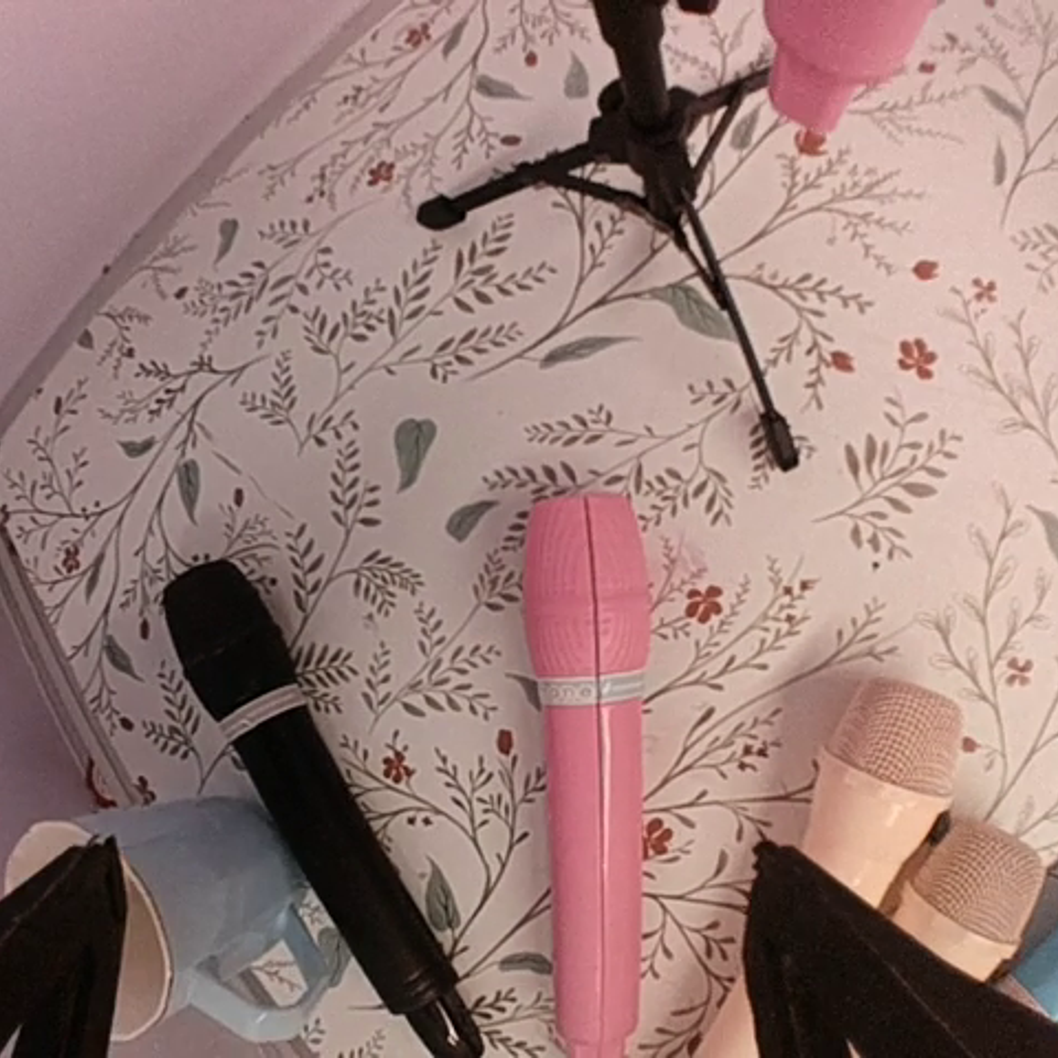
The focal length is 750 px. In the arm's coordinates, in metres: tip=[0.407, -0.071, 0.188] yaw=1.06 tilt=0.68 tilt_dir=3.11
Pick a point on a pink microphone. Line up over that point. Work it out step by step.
Pink microphone: pixel (583, 574)
Where the gripper would land: (596, 740)
Error right in the picture ≈ -0.003 m
Error up in the picture ≈ 0.056 m
Picture right, in the arm's axes = (cos(yaw), sin(yaw)) = (cos(1.06), sin(1.06)) = (0.489, 0.872)
Picture up, in the arm's axes = (-sin(yaw), cos(yaw)) = (-0.872, 0.489)
Move = error right × picture right + error up × picture up = -0.003 × (0.489, 0.872) + 0.056 × (-0.872, 0.489) = (-0.050, 0.025) m
Goal = tip + move = (0.407, -0.071) + (-0.050, 0.025) = (0.357, -0.046) m
Length of the move = √((-0.050)² + 0.025²) = 0.056 m
Lined up to begin with (within 0.02 m)? 0.056 ≥ 0.02, so no
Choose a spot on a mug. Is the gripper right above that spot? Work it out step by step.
Mug: pixel (217, 887)
Where the gripper would land: (596, 740)
Error right in the picture ≈ -0.122 m
Error up in the picture ≈ -0.055 m
Picture right, in the arm's axes = (cos(yaw), sin(yaw)) = (cos(1.06), sin(1.06)) = (0.489, 0.872)
Picture up, in the arm's axes = (-sin(yaw), cos(yaw)) = (-0.872, 0.489)
Move = error right × picture right + error up × picture up = -0.122 × (0.489, 0.872) + (-0.055) × (-0.872, 0.489) = (-0.012, -0.133) m
Goal = tip + move = (0.407, -0.071) + (-0.012, -0.133) = (0.395, -0.204) m
Length of the move = √((-0.012)² + (-0.133)²) = 0.134 m
Lined up (within 0.02 m)? 0.134 ≥ 0.02, so no
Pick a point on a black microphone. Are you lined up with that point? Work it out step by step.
Black microphone: pixel (236, 660)
Where the gripper would land: (596, 740)
Error right in the picture ≈ -0.139 m
Error up in the picture ≈ 0.025 m
Picture right, in the arm's axes = (cos(yaw), sin(yaw)) = (cos(1.06), sin(1.06)) = (0.489, 0.872)
Picture up, in the arm's axes = (-sin(yaw), cos(yaw)) = (-0.872, 0.489)
Move = error right × picture right + error up × picture up = -0.139 × (0.489, 0.872) + 0.025 × (-0.872, 0.489) = (-0.090, -0.109) m
Goal = tip + move = (0.407, -0.071) + (-0.090, -0.109) = (0.317, -0.180) m
Length of the move = √((-0.090)² + (-0.109)²) = 0.141 m
Lined up (within 0.02 m)? 0.141 ≥ 0.02, so no
